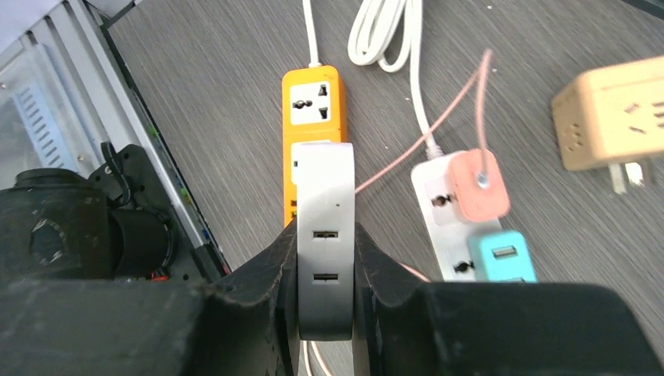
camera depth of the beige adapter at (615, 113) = 8.0 inches.
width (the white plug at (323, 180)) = 0.7 inches.
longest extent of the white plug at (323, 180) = 2.5 inches.
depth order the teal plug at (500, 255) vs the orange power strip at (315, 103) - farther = The orange power strip.
